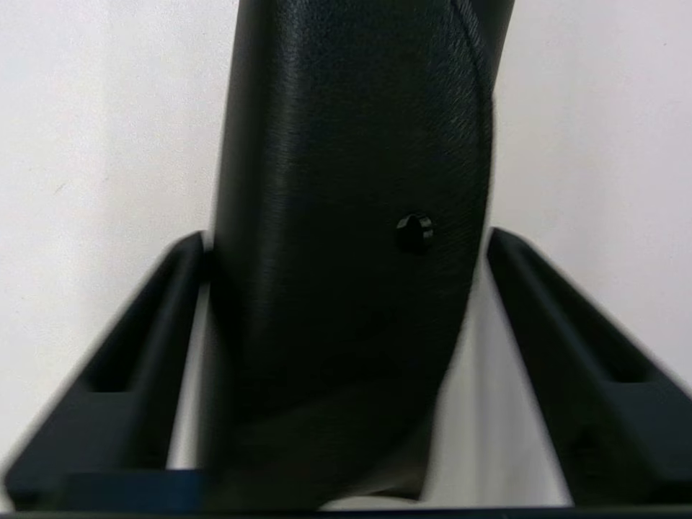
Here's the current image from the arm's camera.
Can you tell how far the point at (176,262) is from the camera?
Roughly 0.11 m.
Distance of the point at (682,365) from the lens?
Roughly 0.15 m.
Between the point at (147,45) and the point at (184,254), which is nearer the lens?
The point at (184,254).
